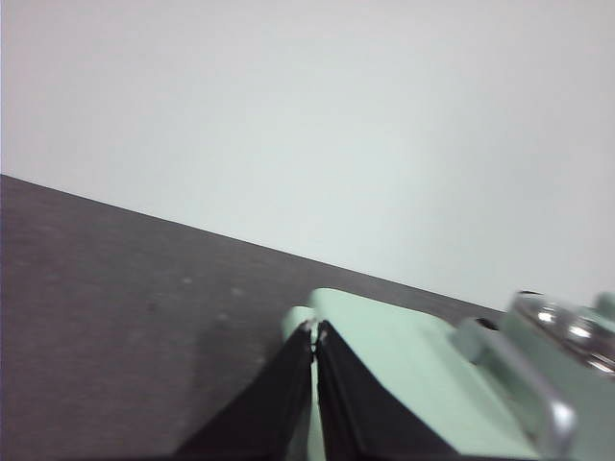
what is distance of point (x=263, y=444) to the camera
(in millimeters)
Maybe 69mm.
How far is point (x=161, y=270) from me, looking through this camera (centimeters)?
Depth: 54.3cm.
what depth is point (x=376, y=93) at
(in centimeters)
Maybe 70.1cm.
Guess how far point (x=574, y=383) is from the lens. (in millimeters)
Approximately 359mm.
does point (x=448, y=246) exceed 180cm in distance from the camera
Nope.
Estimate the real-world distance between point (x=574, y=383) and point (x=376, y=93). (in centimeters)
I get 49.9cm.
